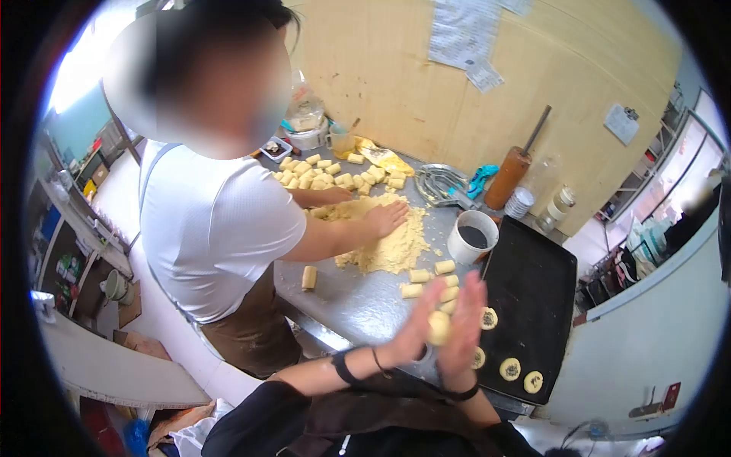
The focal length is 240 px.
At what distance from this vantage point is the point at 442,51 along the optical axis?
23.64 inches

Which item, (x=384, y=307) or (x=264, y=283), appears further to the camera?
(x=384, y=307)

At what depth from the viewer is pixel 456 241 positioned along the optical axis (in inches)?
29.07

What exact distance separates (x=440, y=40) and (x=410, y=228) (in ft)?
2.154

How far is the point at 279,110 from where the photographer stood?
1.392ft

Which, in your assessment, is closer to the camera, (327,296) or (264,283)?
(264,283)

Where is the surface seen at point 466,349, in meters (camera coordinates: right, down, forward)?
(0.108, 0.156, 0.259)

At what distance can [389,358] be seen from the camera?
0.329 metres

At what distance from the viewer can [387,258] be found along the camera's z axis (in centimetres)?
72.5

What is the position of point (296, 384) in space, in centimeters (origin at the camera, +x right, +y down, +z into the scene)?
(-14.5, 26.4, 31.5)

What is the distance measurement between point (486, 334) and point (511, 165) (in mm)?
582

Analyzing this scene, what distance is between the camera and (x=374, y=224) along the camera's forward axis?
0.693 metres

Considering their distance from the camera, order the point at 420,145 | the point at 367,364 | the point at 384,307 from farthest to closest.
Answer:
1. the point at 420,145
2. the point at 384,307
3. the point at 367,364

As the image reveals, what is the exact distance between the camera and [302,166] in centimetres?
92.9

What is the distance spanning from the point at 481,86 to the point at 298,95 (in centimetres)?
81.3

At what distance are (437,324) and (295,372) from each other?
0.856ft

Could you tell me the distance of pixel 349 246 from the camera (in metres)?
0.506

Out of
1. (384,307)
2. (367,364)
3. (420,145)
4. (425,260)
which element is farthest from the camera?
(420,145)

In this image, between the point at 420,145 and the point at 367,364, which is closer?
the point at 367,364

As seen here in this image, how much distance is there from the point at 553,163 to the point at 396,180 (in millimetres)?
607

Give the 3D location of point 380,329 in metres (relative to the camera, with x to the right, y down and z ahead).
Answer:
(-0.004, 0.289, 0.635)

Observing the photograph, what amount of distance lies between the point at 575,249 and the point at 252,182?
8.376ft

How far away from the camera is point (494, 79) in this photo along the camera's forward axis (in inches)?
23.52
